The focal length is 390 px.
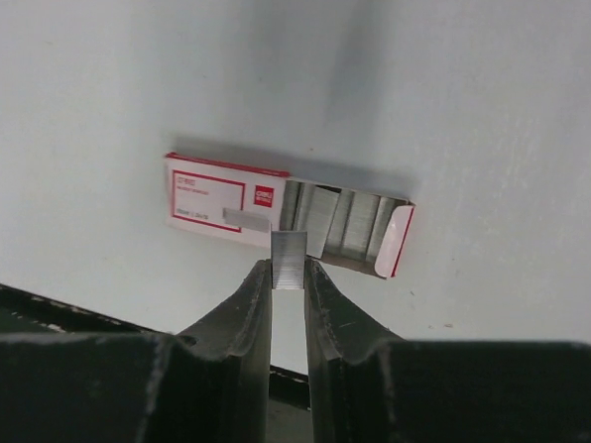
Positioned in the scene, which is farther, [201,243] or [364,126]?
[201,243]

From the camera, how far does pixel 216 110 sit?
0.195m

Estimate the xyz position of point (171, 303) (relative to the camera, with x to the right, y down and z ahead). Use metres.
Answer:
(-0.077, 0.051, 0.238)

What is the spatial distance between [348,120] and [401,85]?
0.088 feet

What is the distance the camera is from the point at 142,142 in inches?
8.36

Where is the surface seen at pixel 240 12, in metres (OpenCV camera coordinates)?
(-0.025, -0.097, 0.179)

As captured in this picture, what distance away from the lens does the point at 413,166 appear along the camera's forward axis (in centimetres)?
17.5

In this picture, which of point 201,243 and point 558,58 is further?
point 201,243

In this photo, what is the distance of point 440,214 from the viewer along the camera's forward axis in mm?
178

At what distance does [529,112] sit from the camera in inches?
6.18

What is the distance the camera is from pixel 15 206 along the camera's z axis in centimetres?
25.6

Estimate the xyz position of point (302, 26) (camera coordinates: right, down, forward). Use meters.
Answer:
(0.003, -0.087, 0.173)

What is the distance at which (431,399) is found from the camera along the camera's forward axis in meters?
0.031

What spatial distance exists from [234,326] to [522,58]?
151 mm

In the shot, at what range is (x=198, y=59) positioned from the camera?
0.191m

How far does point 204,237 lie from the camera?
0.713ft

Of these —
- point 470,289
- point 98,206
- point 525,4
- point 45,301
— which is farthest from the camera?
point 45,301

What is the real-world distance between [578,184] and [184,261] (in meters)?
0.197

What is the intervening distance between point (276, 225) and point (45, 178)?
0.159 meters

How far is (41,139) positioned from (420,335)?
9.74 inches

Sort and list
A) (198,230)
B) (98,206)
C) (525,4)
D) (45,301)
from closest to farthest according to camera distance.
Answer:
(525,4) → (198,230) → (98,206) → (45,301)

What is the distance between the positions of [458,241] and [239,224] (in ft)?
0.345

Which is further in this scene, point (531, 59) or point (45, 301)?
point (45, 301)
